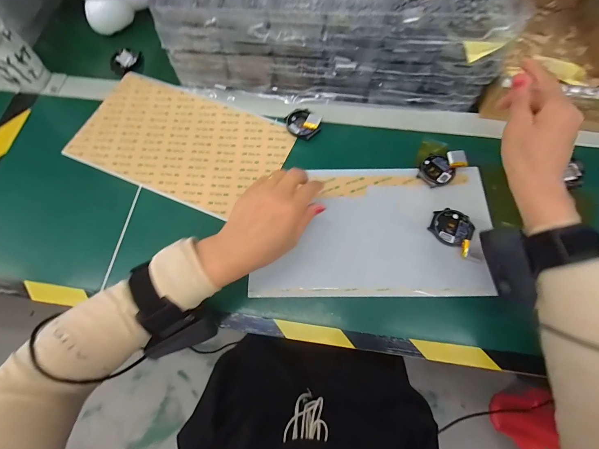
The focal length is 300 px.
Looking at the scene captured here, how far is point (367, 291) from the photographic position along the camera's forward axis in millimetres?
351

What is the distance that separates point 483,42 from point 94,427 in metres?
1.358

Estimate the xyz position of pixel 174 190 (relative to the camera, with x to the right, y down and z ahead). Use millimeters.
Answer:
(-169, -46, 407)

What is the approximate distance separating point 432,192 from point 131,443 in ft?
3.697

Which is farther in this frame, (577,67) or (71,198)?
(71,198)

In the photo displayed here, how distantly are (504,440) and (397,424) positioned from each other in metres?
0.743

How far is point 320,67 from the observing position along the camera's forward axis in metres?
0.408

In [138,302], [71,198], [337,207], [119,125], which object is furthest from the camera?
[71,198]

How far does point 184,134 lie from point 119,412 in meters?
0.994

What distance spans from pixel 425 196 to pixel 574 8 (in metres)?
0.460

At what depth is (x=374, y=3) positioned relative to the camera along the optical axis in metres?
0.371

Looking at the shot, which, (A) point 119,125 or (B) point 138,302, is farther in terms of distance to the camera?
(A) point 119,125

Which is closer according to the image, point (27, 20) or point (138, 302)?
point (138, 302)

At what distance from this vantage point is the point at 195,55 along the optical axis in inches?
16.48

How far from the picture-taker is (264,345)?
451 mm

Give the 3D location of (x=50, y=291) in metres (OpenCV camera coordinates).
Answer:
(-0.313, 0.084, 0.378)

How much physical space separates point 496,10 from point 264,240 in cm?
37.4

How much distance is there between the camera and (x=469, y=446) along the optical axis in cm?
93.3

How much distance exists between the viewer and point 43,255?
1.771 feet

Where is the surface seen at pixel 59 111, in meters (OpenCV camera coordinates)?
(-0.385, -0.181, 0.480)

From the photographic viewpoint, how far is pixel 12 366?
24.2 cm

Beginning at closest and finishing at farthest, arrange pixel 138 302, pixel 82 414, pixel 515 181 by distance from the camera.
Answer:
pixel 138 302, pixel 515 181, pixel 82 414

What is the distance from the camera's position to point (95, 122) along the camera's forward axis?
45.2 cm
